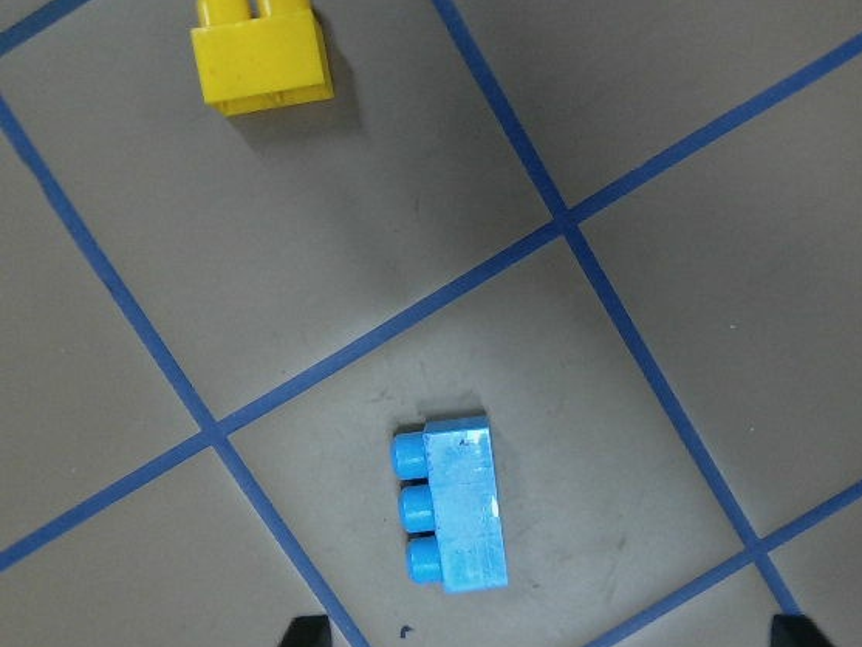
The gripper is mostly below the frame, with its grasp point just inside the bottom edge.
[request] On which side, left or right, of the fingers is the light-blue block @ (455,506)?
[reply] left
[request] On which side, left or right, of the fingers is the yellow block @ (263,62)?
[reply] left
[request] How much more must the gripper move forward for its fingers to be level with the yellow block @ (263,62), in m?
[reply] roughly 0.21 m
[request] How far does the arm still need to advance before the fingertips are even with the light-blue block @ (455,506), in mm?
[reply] roughly 226 mm
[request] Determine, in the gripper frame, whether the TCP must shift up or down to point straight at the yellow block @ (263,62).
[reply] up
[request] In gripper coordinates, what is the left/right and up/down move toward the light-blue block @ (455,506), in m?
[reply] 0.04 m to the left, 0.04 m down
